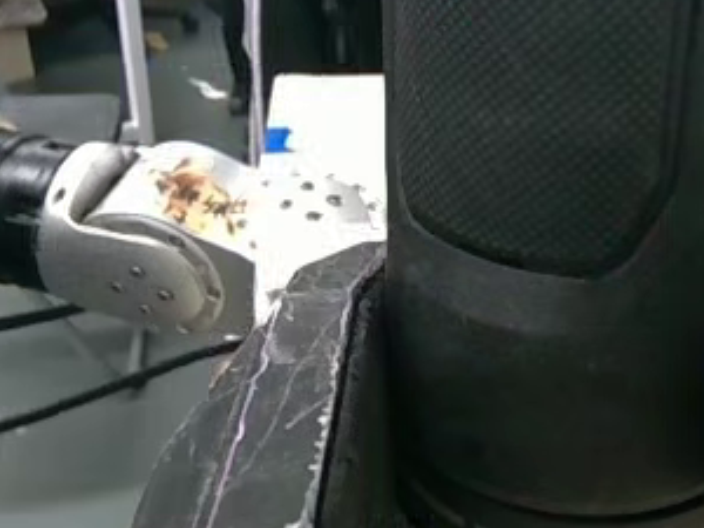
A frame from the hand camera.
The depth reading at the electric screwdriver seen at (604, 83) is 62 mm.
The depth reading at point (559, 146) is 65 mm.
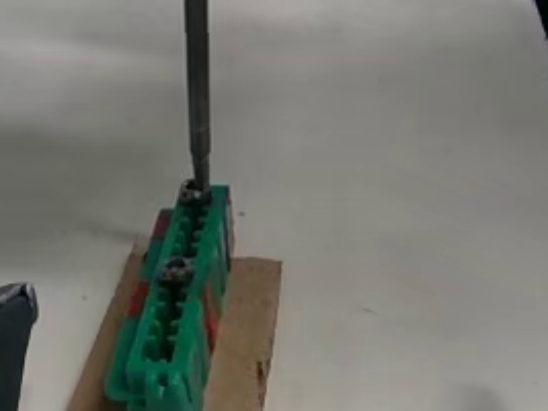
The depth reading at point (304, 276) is 142 mm.
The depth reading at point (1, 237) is 145 mm.
